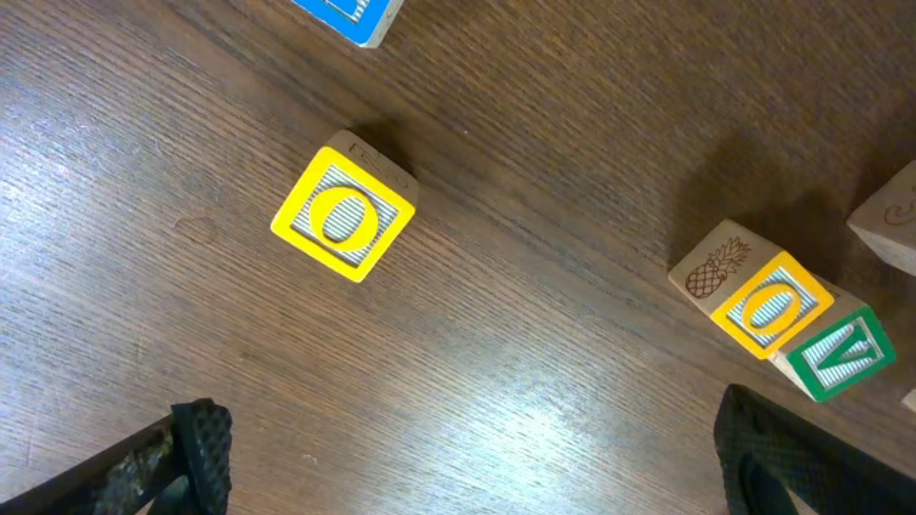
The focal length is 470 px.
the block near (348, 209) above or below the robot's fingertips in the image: above
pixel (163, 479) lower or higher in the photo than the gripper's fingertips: lower
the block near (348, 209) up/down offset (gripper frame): up 3 cm
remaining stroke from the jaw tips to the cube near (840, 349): 6 cm
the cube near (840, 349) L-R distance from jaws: right 13 cm
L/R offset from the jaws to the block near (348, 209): left 3 cm
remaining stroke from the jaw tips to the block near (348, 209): 5 cm
